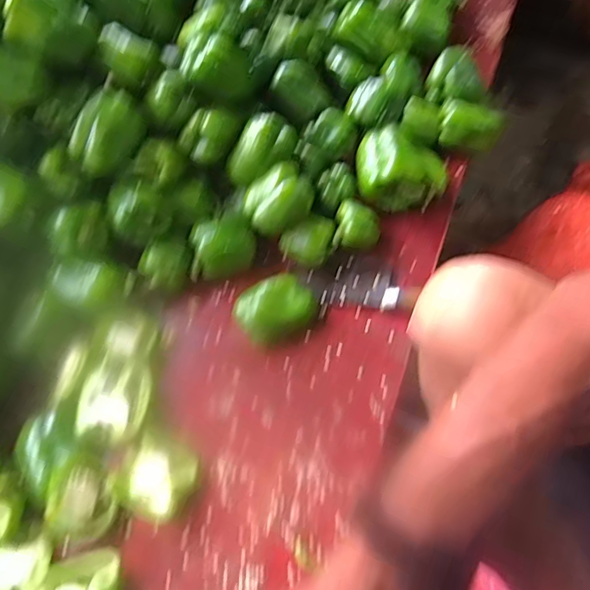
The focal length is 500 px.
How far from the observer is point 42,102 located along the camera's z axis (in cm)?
58.8

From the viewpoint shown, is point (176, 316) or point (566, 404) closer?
point (566, 404)

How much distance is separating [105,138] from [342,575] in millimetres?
529

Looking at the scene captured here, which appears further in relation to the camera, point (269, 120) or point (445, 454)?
point (269, 120)

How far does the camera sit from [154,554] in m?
0.506

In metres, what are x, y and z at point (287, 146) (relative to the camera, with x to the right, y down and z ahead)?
(-0.010, -0.196, 0.642)

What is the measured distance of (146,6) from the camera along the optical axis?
661 mm

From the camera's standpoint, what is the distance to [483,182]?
1.100 meters

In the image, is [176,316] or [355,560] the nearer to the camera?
[355,560]

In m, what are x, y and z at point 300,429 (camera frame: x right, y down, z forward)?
(0.006, 0.143, 0.544)

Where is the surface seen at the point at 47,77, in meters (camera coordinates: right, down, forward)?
(-0.285, -0.251, 0.569)

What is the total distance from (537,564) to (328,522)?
14.91 inches

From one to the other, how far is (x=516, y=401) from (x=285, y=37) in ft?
2.011

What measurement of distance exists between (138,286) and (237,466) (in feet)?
0.833

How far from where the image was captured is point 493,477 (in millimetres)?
298

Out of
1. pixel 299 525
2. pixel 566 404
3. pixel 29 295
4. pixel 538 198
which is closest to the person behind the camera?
pixel 566 404

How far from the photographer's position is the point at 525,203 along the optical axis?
1099 millimetres

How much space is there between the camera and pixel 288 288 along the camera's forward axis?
1.980 ft

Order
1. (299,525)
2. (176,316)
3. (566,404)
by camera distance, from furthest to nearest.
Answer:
(176,316), (299,525), (566,404)

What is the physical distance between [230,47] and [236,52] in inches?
0.42

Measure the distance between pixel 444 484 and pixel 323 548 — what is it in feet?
0.778

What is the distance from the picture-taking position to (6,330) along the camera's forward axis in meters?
0.560

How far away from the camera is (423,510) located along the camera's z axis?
303 mm
